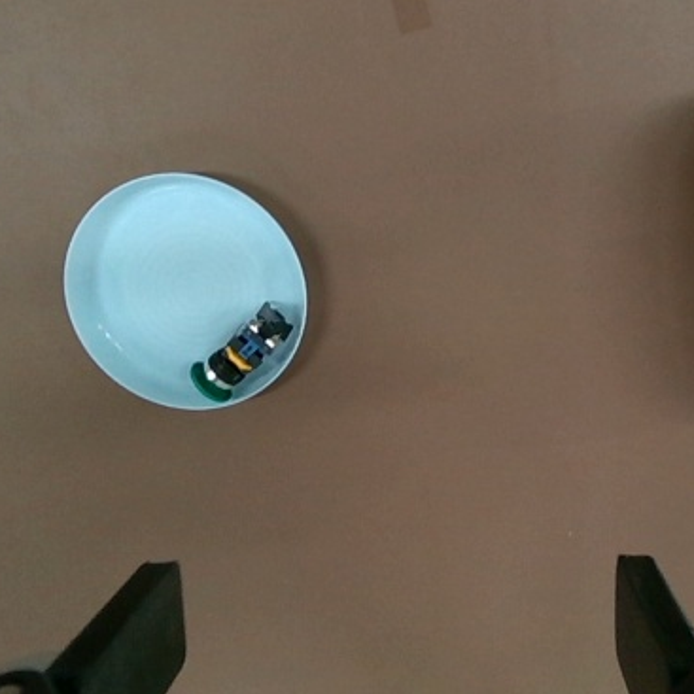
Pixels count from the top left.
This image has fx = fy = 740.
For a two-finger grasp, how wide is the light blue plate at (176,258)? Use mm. 184 millimeters, roughly.
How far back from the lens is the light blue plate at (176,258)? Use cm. It's about 56.2 centimeters away.
